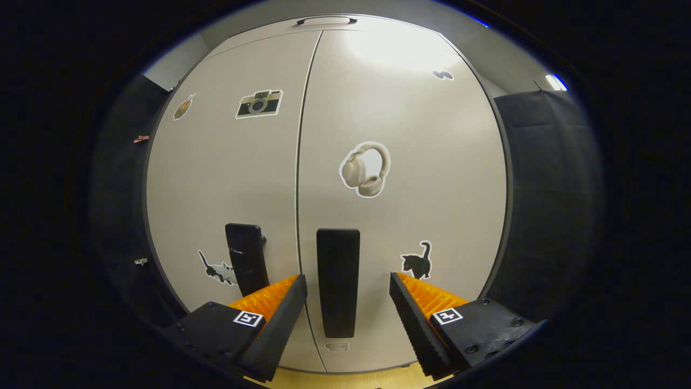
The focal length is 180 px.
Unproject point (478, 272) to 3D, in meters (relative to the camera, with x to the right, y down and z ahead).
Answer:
(0.179, 0.113, 0.164)

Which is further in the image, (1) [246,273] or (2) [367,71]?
(2) [367,71]

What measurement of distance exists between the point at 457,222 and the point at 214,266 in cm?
28.2

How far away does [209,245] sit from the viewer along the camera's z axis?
0.469ft

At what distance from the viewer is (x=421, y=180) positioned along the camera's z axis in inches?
5.98

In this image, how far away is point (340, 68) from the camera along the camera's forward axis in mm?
139

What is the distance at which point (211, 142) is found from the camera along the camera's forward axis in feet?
0.445

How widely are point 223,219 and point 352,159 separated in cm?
14.4

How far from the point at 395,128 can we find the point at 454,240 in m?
0.146

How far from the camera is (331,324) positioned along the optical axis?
0.406 feet

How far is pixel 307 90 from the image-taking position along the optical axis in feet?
0.458

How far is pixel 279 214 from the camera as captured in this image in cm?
14.6

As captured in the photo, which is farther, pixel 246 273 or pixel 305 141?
pixel 305 141

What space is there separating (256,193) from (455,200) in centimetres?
19.7

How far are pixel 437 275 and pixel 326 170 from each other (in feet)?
0.576

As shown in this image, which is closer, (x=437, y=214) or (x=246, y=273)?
(x=246, y=273)

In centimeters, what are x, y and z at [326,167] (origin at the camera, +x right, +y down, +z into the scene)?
(-1.7, -3.1, 14.6)

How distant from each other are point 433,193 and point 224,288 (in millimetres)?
271

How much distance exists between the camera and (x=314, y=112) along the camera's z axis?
0.142 m

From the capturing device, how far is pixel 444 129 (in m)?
0.150

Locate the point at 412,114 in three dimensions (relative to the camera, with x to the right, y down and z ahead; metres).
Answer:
(0.067, -0.097, 0.148)
